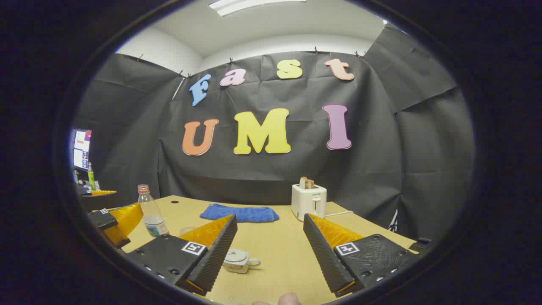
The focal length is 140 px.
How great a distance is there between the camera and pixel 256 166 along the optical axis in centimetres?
86.6

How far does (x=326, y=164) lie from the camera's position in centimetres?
76.8

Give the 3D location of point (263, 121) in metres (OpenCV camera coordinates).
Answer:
(-0.034, -0.328, 0.870)

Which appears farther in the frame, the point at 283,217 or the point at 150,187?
the point at 150,187

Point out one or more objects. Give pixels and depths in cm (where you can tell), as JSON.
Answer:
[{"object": "small white teapot", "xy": [237, 260], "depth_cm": 20.7}, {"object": "table", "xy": [280, 254], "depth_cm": 31.6}, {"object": "bottle", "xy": [151, 216]}]

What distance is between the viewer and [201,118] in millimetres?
1020

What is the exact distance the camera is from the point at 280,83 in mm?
861

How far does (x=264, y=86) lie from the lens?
0.896 m

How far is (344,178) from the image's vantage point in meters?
0.749

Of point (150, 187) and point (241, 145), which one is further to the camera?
point (150, 187)

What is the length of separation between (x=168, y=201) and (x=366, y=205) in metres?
1.301

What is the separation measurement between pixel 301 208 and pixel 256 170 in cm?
41.5

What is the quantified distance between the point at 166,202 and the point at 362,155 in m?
1.278

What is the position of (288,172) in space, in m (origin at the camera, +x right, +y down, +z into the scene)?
(0.116, 0.043, 0.816)

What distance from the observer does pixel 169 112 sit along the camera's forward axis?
1.141m

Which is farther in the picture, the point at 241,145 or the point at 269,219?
the point at 241,145

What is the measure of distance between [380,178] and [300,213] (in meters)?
0.594

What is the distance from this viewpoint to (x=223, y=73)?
102.5cm
